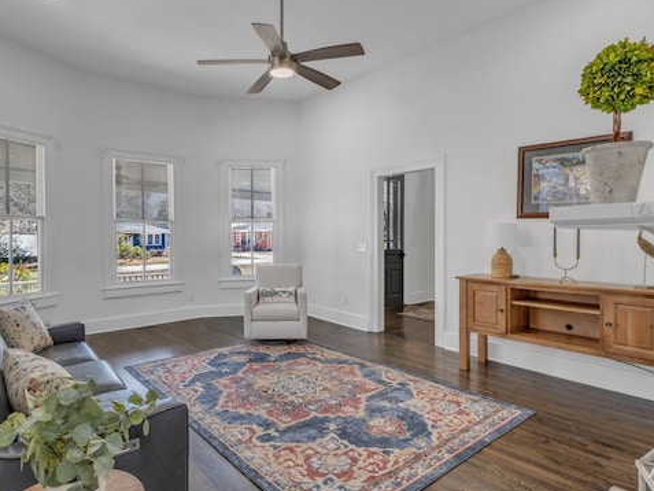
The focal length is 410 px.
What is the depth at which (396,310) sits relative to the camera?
22.9 feet

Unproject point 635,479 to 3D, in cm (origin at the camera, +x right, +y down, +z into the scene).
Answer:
(156, 120, 230)

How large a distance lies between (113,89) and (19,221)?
2.09 m

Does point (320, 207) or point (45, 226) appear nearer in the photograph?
point (45, 226)

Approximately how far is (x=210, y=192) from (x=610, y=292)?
492 cm

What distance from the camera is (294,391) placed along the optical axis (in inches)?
130

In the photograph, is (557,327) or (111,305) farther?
(111,305)

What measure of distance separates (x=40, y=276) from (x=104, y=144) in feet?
6.05

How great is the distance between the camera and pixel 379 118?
536 cm

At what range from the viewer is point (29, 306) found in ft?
9.33

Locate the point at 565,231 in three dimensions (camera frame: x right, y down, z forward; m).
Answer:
(2.06, -0.13, 3.85)

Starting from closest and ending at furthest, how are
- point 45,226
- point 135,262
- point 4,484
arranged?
point 4,484 → point 45,226 → point 135,262

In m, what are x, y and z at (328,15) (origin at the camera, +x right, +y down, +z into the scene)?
(0.00, -2.21, 3.97)

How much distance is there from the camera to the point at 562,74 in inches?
151

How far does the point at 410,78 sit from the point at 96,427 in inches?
194

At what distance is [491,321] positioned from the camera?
3.85 meters

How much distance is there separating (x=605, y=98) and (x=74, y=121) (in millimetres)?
5406

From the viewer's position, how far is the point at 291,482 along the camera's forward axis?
2142 millimetres

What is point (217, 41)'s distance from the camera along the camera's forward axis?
4.40m

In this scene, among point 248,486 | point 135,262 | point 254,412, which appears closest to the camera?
point 248,486

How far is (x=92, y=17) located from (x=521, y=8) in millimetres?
4070

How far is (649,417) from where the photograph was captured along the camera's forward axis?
3.10m

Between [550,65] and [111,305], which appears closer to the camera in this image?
[550,65]
